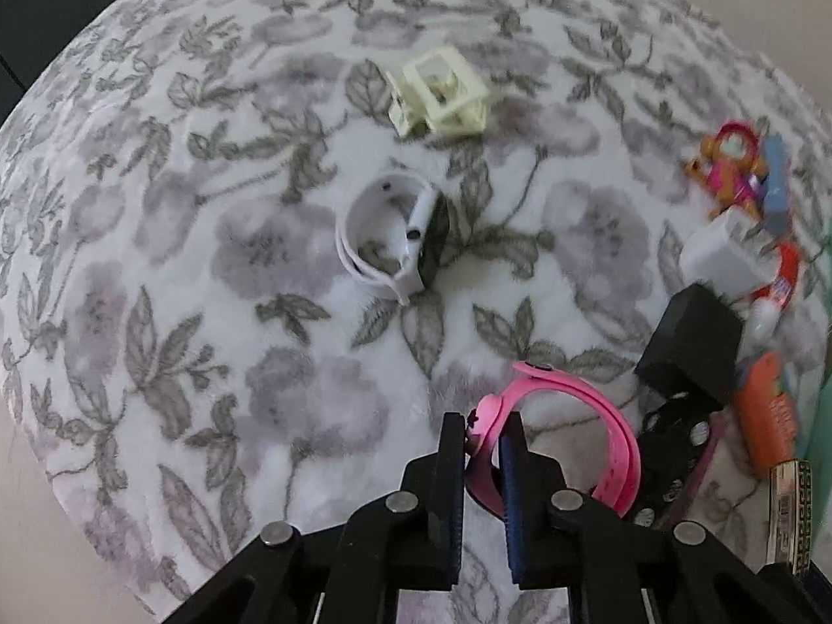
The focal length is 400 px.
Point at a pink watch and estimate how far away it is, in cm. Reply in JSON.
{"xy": [621, 478], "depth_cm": 11.9}
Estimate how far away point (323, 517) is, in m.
0.15
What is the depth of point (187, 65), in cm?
20.4
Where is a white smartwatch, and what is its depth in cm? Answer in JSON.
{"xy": [425, 233], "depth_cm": 15.3}
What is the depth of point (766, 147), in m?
0.21
